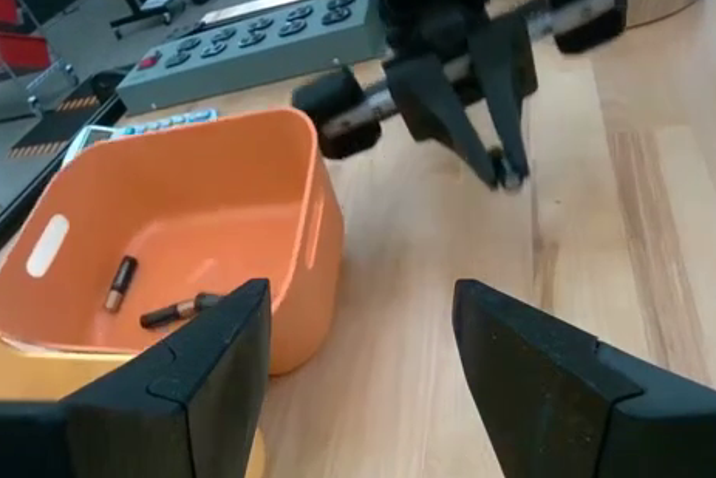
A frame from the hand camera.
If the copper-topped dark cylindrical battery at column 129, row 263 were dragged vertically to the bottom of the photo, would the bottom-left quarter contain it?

yes

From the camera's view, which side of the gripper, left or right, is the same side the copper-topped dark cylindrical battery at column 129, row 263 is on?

left

